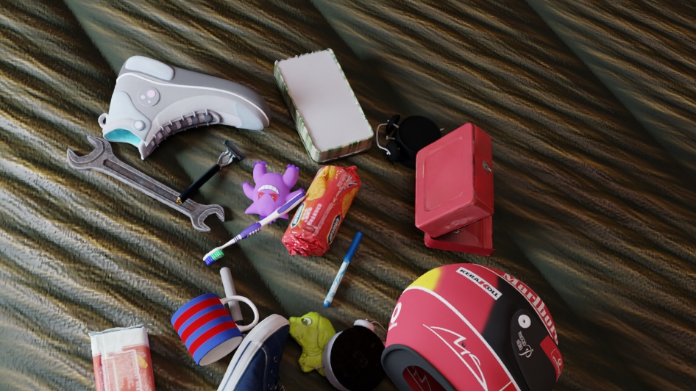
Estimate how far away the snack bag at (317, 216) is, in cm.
107.2
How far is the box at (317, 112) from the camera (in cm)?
117.6
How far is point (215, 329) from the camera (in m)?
0.928
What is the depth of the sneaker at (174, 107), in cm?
110.0
